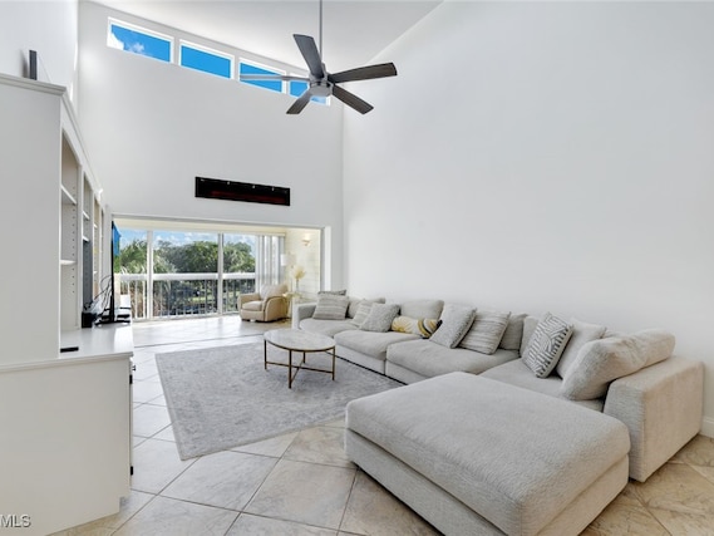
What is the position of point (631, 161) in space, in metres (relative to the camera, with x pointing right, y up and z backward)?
(2.35, 0.91, -3.05)

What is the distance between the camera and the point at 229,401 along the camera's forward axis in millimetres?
3134

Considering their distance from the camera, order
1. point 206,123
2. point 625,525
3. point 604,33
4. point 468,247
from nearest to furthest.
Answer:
1. point 625,525
2. point 604,33
3. point 468,247
4. point 206,123

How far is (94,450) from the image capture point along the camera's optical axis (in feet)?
5.47

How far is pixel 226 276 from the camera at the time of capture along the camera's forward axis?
329 inches

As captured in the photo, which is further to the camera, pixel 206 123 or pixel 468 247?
pixel 206 123

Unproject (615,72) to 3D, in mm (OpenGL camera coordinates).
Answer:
(2286, 1737, -3154)

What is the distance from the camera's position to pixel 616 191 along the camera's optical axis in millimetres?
3137

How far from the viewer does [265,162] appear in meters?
6.07

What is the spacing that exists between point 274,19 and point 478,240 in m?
4.38

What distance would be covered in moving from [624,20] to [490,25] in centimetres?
155

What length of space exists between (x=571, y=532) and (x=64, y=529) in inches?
91.5

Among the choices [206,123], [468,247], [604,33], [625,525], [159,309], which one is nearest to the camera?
[625,525]

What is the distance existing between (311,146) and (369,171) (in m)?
1.29

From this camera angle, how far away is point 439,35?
490cm

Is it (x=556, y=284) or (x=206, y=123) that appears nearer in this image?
(x=556, y=284)

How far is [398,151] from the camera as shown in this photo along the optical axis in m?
5.54

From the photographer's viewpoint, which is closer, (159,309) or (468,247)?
(468,247)

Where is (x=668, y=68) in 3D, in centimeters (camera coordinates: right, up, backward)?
(249, 160, -286)

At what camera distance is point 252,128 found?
596 centimetres

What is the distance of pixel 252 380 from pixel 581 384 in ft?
9.66

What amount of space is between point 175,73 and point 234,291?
4.86 metres

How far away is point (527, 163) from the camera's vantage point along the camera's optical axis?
12.5 ft
